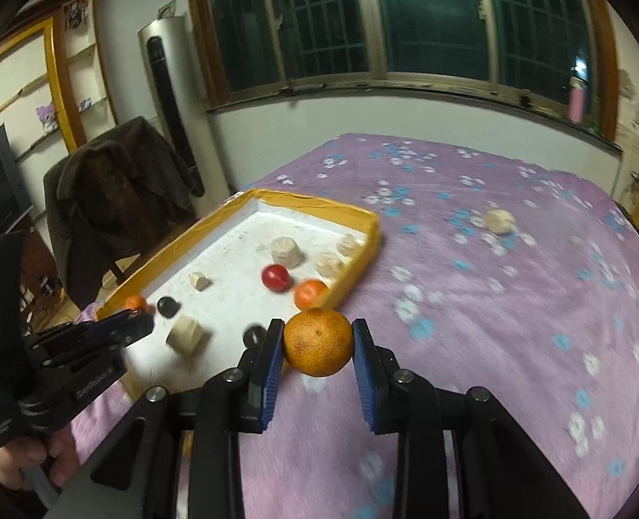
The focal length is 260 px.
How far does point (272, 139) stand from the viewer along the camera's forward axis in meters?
1.596

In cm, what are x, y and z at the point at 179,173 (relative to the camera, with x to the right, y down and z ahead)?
(-57.9, -35.9, 92.0)

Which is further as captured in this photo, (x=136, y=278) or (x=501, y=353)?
(x=136, y=278)

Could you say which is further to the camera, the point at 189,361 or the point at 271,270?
the point at 271,270

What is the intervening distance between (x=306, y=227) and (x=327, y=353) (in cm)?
27.4

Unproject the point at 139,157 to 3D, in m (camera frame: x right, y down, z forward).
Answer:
(-0.670, -0.384, 0.743)

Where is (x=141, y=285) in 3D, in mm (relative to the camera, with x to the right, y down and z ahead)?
(-228, 33, 277)

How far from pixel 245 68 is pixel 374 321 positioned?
1969 mm

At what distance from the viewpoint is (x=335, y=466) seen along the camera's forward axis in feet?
0.453

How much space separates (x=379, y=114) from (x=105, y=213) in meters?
1.303

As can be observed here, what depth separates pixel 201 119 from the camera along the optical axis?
1521 mm

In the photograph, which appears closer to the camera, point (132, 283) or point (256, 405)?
point (256, 405)

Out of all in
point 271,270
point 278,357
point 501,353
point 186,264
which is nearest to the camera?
point 278,357

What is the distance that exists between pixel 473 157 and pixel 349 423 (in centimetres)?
59.5

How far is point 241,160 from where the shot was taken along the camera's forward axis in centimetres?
185.5

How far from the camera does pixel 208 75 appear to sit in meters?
1.441

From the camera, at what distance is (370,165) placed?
0.488 meters

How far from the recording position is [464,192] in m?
0.386

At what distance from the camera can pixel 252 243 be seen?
1.135 feet

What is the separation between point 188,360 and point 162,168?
91.9 cm

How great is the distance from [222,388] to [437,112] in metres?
1.320

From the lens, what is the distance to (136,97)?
47.51 inches

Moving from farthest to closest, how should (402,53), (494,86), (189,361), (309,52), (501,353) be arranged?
1. (309,52)
2. (402,53)
3. (494,86)
4. (189,361)
5. (501,353)
